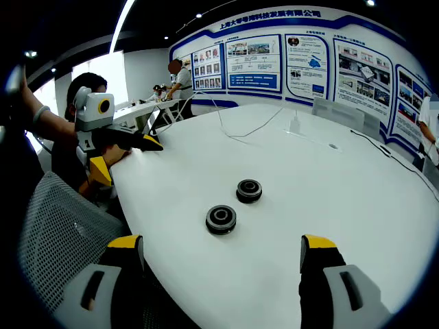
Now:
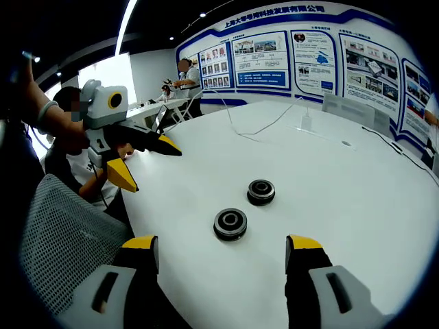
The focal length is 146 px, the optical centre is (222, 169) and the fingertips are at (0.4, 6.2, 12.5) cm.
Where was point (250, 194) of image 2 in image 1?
[238, 192]
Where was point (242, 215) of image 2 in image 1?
[232, 211]
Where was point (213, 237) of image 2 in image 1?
[205, 231]
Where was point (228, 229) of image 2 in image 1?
[219, 223]
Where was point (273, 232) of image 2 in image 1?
[261, 227]
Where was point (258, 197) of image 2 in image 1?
[246, 195]
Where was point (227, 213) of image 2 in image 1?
[218, 209]
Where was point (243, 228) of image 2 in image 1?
[232, 222]
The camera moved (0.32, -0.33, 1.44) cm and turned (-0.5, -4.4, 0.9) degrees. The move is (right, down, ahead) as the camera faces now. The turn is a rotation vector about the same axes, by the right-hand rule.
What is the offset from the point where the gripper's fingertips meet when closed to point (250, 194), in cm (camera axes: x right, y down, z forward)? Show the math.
Same point in image 1: (238, 192)
Lens distortion: small
Without the rotation = (238, 192) rotated by (0.5, 4.4, -0.9) degrees = (250, 191)
Shift in y = 191 - 194 = -3 px, too small to triangulate
Depth ≈ 21.5 cm
Right of the camera = (x - centre x) * depth / focal length = (250 - 222) * 21.5 / 146 = 4.1 cm
Down from the camera = (y - centre y) * depth / focal length = (194 - 169) * 21.5 / 146 = 3.7 cm
From the fingertips = (right, down, depth) - fingertips = (4.1, 3.7, 21.5) - (0.4, 6.2, 12.5) = (3.7, -2.5, 9.0) cm
Is that point where the fingertips would close? no
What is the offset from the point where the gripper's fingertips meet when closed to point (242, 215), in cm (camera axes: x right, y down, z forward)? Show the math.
Same point in image 1: (232, 211)
Lens distortion: small
Without the rotation = (232, 211) rotated by (0.5, 4.4, -0.9) degrees = (244, 210)
Shift in y = 210 - 215 = -5 px, too small to triangulate
Depth ≈ 17.7 cm
Right of the camera ≈ 2.6 cm
Down from the camera ≈ 5.8 cm
From the fingertips = (right, down, depth) - fingertips = (2.6, 5.8, 17.7) - (0.4, 6.2, 12.5) = (2.2, -0.4, 5.2) cm
Is that point where the fingertips would close? no
